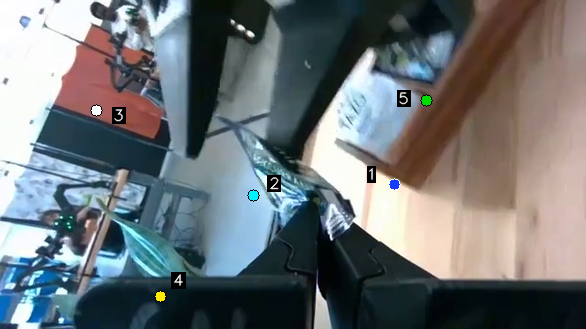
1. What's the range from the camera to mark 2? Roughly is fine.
2.5 meters
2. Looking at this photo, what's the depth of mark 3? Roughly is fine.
3.4 meters
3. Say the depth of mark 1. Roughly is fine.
0.3 meters
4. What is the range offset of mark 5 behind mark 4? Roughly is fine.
0.2 meters
